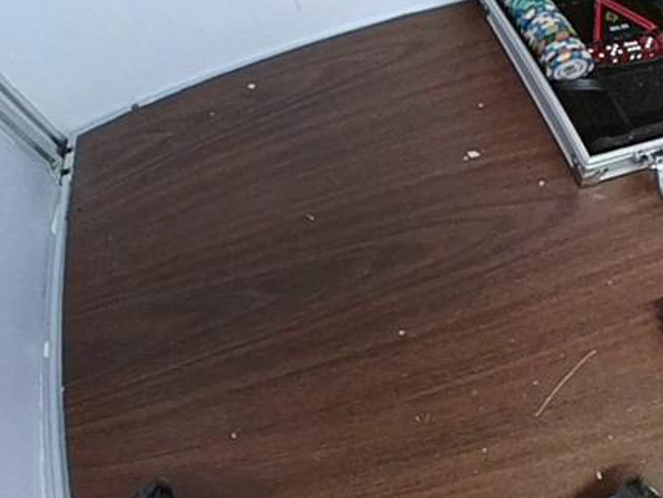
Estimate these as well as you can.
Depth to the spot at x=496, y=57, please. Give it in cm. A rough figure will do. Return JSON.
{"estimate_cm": 40}
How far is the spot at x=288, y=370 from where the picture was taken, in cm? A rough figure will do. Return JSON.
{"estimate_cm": 34}
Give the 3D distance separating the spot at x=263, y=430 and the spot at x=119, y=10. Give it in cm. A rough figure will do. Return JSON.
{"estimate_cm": 37}
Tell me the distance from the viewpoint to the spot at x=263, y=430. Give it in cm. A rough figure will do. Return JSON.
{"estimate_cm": 32}
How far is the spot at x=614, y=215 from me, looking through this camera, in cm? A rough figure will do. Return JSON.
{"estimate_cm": 32}
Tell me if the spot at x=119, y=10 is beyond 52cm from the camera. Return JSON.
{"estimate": false}
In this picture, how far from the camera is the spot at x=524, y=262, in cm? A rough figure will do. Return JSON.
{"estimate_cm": 32}
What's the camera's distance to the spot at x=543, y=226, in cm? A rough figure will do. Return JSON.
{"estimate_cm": 33}
